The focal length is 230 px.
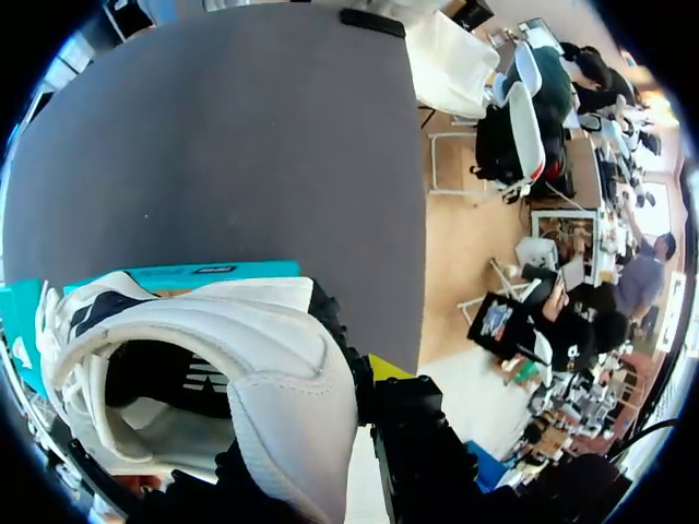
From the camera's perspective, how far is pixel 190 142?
0.275 meters

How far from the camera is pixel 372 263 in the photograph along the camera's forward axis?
0.388m

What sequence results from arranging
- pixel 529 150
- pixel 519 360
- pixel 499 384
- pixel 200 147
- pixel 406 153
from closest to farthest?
pixel 200 147, pixel 406 153, pixel 529 150, pixel 519 360, pixel 499 384

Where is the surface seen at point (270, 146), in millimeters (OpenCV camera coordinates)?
(-122, -191, 316)

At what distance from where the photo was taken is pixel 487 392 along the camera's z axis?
1.728 metres

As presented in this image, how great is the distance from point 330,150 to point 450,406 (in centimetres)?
208.3

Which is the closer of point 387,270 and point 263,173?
point 263,173

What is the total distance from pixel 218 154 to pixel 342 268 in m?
0.278

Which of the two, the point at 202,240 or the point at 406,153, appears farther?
the point at 406,153

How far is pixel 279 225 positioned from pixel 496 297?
1.287 metres

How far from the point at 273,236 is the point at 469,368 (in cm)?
186.0

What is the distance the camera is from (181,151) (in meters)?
0.273

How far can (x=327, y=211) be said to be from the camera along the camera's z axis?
355 mm

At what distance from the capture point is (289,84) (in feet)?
0.997

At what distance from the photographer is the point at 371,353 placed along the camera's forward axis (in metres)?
0.413

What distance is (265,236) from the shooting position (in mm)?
335

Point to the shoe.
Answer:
[197,338]

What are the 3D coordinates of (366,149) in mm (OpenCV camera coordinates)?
(32, -203, 358)
